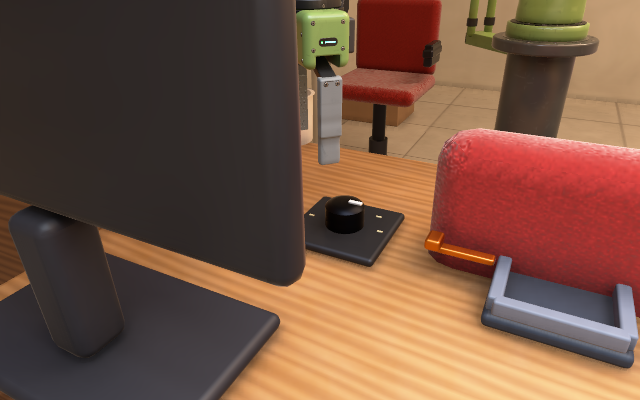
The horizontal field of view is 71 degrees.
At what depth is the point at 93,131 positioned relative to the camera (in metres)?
0.265

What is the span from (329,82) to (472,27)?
677mm

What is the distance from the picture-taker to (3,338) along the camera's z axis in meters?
0.423

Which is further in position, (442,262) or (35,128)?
(442,262)

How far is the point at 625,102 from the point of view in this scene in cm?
365.0

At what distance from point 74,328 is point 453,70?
4.249 metres

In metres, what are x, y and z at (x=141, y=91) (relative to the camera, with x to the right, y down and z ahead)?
(-0.092, -0.056, 0.233)

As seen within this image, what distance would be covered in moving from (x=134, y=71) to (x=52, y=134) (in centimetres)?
9.7

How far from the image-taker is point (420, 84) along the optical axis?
2152mm

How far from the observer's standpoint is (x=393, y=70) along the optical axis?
2.385 meters

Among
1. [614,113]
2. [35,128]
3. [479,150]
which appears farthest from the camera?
[614,113]

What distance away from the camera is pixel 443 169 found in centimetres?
50.1

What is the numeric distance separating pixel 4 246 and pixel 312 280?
0.512 metres

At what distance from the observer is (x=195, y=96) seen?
21.7 centimetres

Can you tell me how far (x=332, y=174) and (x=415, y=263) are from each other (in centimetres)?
27.7

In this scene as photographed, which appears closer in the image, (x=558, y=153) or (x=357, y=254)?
(x=558, y=153)

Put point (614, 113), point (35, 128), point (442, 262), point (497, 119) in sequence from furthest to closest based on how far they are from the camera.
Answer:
point (614, 113)
point (497, 119)
point (442, 262)
point (35, 128)

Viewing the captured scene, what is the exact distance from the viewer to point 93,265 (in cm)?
37.4

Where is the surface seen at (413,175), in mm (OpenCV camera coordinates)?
(159, -42, 767)

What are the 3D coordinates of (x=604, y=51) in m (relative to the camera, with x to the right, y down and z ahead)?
(2.248, -1.173, 3.570)

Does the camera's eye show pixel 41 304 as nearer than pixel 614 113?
Yes

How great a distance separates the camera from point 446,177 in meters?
0.497

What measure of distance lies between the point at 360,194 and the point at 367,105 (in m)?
2.658
